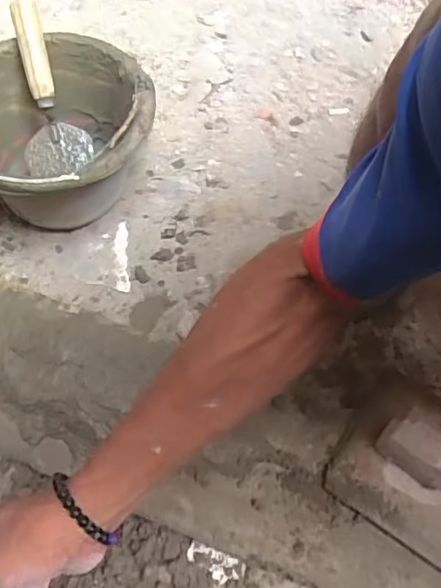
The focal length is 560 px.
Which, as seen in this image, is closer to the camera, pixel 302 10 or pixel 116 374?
pixel 116 374

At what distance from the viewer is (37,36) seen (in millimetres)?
626

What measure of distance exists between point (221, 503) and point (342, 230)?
0.365 metres

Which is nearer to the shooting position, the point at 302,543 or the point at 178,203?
the point at 302,543

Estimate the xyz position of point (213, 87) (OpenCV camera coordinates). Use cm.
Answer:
(-1.0, -31.7, 83.6)

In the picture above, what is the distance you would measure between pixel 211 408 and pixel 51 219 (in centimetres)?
40.1

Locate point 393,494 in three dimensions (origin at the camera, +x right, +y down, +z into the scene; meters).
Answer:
(0.172, 0.199, 0.588)

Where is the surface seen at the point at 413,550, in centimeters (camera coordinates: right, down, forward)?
(18.6, 24.6, 57.6)

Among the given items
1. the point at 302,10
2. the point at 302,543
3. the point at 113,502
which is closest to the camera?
the point at 113,502

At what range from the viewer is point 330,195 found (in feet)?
2.594

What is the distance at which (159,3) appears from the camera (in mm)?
892

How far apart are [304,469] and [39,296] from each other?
353 mm

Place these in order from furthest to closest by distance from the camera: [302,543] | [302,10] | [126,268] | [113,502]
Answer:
[302,10] → [126,268] → [302,543] → [113,502]

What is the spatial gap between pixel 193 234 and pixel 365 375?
0.899ft

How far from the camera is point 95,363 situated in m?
0.601

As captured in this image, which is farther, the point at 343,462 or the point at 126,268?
the point at 126,268

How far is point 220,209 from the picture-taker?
0.754 metres

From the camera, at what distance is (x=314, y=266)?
0.374 meters

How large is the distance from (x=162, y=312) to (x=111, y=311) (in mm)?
61

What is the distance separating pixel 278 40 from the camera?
895 mm

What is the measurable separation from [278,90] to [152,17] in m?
0.245

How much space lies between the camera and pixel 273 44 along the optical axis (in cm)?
89.2

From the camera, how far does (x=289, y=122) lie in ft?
2.742
